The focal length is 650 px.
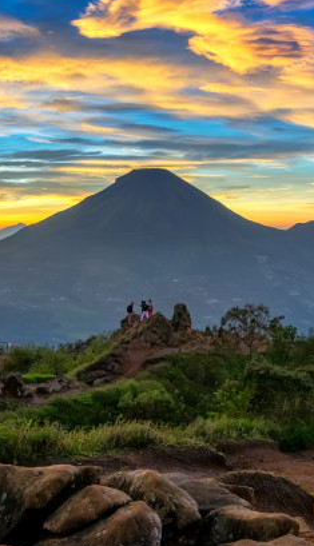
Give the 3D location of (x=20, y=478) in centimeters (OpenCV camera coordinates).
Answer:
(-156, 236, 732)

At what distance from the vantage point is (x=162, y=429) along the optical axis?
16.6m

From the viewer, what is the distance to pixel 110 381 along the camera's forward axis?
1107 inches

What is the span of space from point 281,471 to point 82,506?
9.16 meters

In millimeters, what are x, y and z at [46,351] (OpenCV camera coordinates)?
(-6536, 4675, 38112)

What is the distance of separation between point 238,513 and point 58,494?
214cm

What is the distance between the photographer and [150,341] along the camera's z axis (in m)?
32.9

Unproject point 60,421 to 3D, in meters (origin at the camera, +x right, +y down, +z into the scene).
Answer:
(-2.77, 4.27, 18.45)

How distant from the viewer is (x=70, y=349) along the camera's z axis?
4347 centimetres

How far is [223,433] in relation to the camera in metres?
17.4

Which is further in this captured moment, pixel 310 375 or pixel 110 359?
pixel 110 359

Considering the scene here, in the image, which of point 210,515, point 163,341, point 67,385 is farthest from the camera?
point 163,341

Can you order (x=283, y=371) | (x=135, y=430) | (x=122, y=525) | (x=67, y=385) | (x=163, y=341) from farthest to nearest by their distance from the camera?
(x=163, y=341), (x=67, y=385), (x=283, y=371), (x=135, y=430), (x=122, y=525)

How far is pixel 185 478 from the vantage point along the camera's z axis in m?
10.2

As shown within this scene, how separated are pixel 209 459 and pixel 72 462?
3.56 metres

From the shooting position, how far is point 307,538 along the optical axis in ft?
30.1

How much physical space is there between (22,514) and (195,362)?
2188cm

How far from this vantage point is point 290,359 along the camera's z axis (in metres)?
28.2

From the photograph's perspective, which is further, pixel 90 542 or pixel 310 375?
pixel 310 375

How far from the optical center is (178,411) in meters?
20.1

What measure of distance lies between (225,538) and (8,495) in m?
2.49

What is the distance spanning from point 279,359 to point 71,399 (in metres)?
12.0
